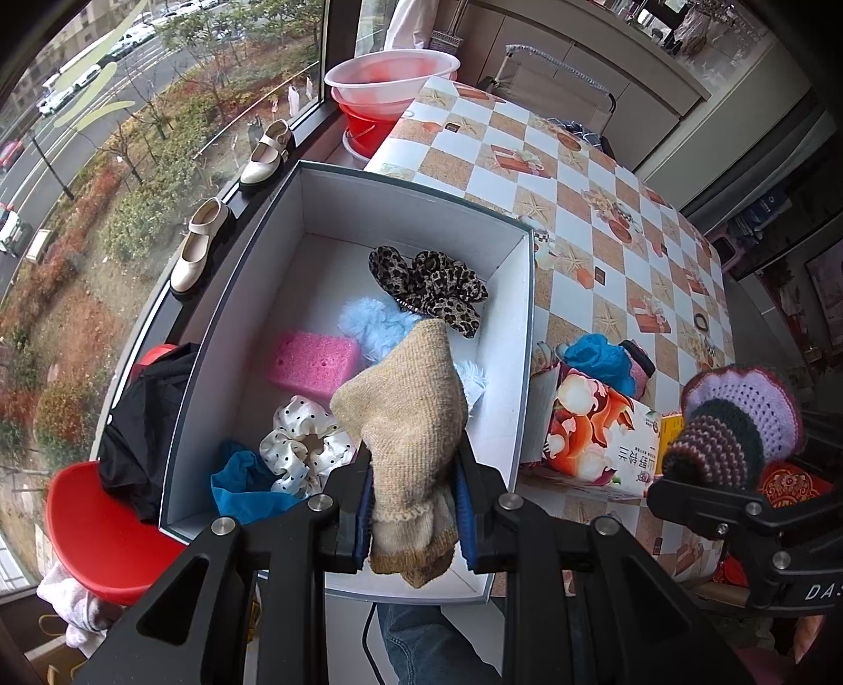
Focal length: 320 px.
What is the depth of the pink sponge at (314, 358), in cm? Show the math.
True size: about 5.0 cm
Opposite edges: (309, 397), (318, 334)
Apparent size = sqrt((318 - 309)^2 + (397 - 334)^2) = 64 px
Distance from the camera = focal length * true size / apparent size = 320 * 5.0 / 64 = 25.0 cm
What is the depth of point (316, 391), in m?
0.228
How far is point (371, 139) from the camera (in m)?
0.829
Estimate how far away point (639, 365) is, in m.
0.303
